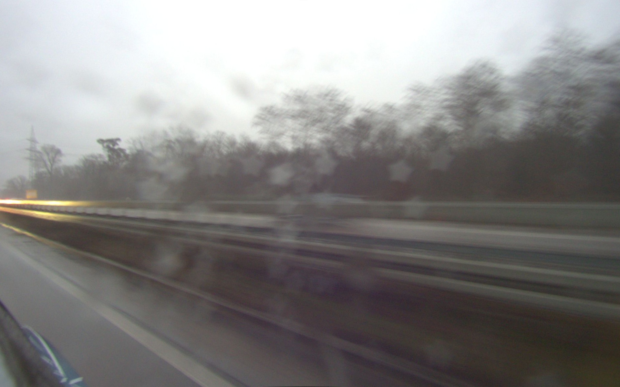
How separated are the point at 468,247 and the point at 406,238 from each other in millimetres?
749

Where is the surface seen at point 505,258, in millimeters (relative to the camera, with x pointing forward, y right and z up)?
(3239, 2016, -647)

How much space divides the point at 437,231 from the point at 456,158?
32.2 metres

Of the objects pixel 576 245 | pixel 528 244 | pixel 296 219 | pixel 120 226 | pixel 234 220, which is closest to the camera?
pixel 576 245

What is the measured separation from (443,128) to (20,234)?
36908 millimetres

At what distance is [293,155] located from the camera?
47.4 metres

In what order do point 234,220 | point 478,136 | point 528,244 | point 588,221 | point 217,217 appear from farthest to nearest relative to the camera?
point 478,136
point 217,217
point 234,220
point 528,244
point 588,221

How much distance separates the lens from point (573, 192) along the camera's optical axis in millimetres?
2725

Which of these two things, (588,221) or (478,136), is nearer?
(588,221)

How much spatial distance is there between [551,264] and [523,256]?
0.23 metres

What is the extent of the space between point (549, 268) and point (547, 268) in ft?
0.11

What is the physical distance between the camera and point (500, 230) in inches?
118

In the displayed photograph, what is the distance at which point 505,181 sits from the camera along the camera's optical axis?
305 cm

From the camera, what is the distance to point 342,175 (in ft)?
13.5

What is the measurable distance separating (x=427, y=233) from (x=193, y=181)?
6485 centimetres

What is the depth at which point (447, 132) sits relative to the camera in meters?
35.9

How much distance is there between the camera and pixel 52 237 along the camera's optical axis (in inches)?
425

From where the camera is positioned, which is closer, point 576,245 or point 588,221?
point 588,221

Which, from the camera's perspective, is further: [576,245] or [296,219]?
[296,219]

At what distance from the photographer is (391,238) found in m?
3.88

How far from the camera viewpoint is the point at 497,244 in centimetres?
350

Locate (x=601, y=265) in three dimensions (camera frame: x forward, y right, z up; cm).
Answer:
(270, 248, -59)

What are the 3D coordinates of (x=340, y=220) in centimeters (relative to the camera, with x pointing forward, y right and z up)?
(419, 45, -36)
